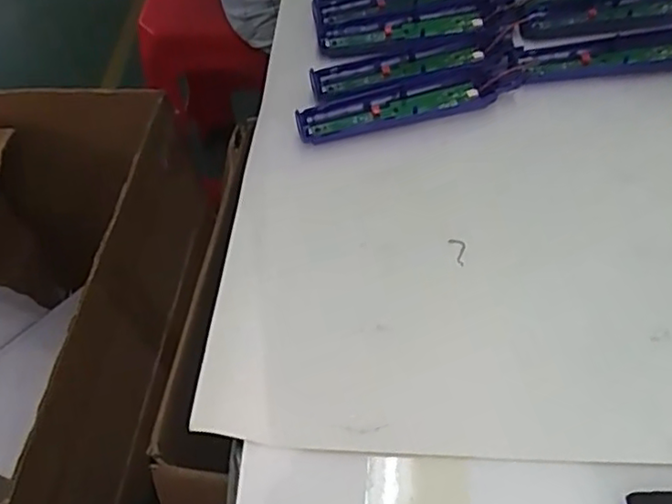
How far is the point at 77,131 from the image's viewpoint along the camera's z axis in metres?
0.986

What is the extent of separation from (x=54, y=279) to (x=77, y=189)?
173mm

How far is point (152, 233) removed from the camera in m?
0.818

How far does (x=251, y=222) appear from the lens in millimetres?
458

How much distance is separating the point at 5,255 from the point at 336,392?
894 millimetres

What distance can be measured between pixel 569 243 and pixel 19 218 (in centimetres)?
92.5

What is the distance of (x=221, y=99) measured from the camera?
4.052ft

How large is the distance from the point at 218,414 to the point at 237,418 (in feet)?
0.035

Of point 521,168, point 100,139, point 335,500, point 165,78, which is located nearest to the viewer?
point 335,500

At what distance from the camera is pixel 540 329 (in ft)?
1.305

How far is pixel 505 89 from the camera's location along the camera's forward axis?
0.519m

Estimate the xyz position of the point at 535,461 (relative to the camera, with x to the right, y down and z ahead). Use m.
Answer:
(0.108, 0.113, 0.344)

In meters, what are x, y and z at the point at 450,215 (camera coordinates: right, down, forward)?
(0.080, -0.026, 0.452)

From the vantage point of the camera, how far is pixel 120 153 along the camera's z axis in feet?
3.347

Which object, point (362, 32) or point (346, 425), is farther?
point (362, 32)

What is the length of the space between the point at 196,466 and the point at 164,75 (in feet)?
2.524

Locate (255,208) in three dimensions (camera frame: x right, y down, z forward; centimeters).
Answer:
(-5.8, -3.1, 46.9)

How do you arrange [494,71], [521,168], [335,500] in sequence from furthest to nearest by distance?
[494,71], [521,168], [335,500]

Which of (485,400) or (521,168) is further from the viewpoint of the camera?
(521,168)

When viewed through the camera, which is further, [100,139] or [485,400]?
[100,139]

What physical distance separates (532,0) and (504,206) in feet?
0.812

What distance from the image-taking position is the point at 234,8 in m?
1.023

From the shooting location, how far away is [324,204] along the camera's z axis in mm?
470
